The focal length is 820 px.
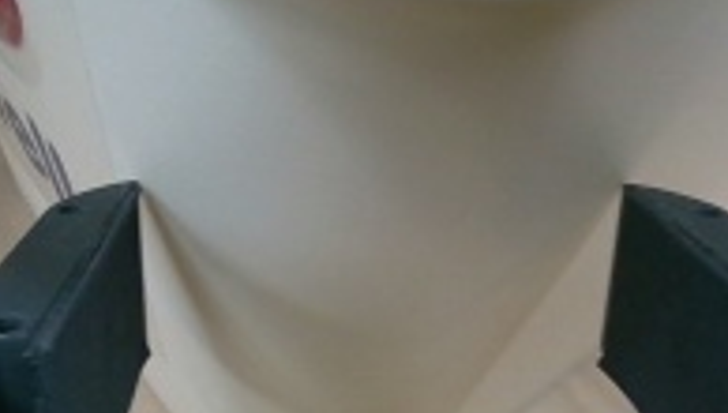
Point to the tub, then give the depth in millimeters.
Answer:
[395, 114], 74 millimeters

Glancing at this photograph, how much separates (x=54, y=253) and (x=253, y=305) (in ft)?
0.084

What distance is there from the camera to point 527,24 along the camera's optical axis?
0.070 meters

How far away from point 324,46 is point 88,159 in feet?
0.227

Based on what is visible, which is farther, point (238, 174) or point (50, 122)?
point (50, 122)

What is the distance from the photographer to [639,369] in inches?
3.77

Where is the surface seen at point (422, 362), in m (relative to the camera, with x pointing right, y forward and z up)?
(0.009, 0.128, -0.024)

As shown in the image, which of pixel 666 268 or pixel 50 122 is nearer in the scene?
pixel 666 268

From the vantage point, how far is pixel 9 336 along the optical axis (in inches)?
2.61

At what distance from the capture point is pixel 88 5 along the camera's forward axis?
8.5 centimetres

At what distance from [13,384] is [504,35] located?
0.051 meters

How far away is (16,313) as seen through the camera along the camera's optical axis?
70mm

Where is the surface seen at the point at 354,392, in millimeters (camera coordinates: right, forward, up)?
(-2, 129, -29)

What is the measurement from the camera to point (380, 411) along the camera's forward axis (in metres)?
0.135

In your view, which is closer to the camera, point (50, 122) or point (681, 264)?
point (681, 264)

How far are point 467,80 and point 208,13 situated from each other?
0.024 metres

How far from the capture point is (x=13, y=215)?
0.651 feet

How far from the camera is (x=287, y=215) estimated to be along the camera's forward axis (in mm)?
86
